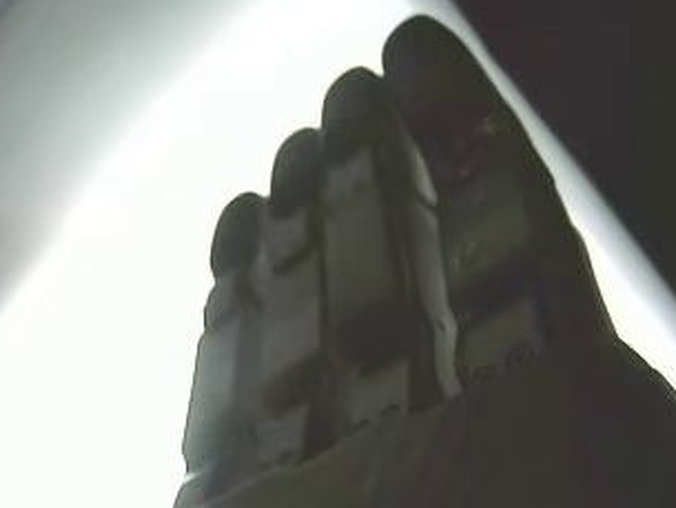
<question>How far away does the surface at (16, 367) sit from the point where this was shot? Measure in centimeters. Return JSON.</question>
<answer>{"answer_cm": 38.3}</answer>
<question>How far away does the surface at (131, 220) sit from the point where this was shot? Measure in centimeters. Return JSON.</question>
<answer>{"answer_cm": 37.7}</answer>
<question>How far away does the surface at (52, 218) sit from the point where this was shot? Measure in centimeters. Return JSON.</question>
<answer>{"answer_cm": 37.0}</answer>
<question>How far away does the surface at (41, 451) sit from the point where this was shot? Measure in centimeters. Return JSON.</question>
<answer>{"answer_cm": 39.3}</answer>
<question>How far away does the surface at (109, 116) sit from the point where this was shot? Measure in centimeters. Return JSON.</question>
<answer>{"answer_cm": 36.5}</answer>
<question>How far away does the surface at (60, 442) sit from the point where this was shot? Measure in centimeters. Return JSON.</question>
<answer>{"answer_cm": 39.4}</answer>
